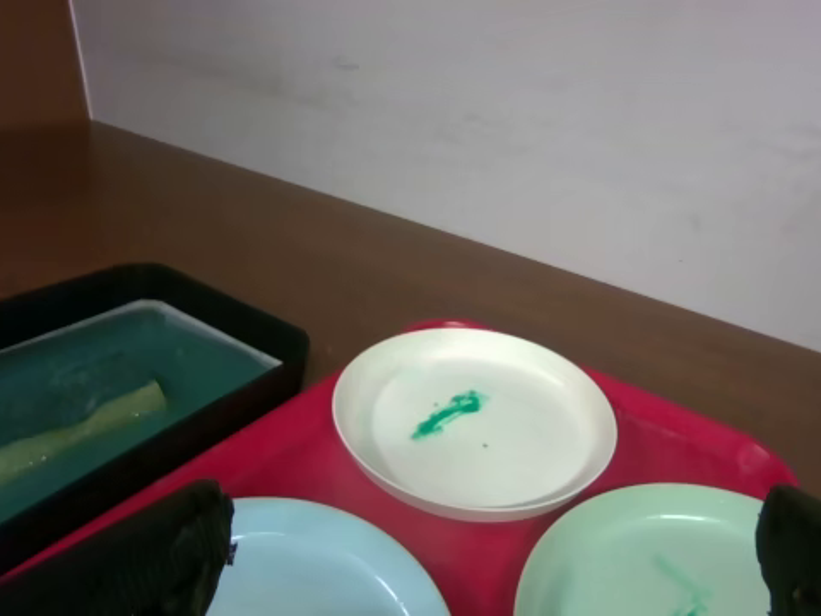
If a tool sits on the right side of the worn sponge in the camera's view and pushes it sideways, will the worn sponge move away from the gripper?
(A) yes
(B) no

(A)

If the gripper moved sideways into the worn sponge, which side of the gripper, right or left, would trail behind the contact, as the camera sees it?
(A) right
(B) left

(A)

